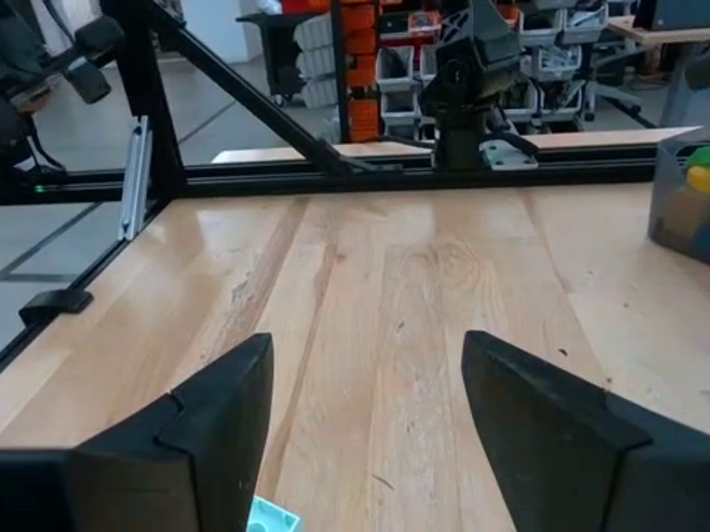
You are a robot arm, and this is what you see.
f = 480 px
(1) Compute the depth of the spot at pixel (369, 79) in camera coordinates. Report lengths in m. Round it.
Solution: 2.41 meters, roughly.
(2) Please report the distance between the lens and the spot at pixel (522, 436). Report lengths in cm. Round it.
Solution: Somewhere near 8 centimeters.
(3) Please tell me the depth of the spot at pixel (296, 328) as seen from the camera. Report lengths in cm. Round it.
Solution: Around 36 centimeters.
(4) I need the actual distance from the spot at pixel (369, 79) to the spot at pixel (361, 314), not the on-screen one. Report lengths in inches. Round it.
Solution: 89 inches
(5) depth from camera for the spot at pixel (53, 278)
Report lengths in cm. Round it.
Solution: Maybe 200 centimeters.
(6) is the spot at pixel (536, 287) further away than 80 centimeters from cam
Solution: No
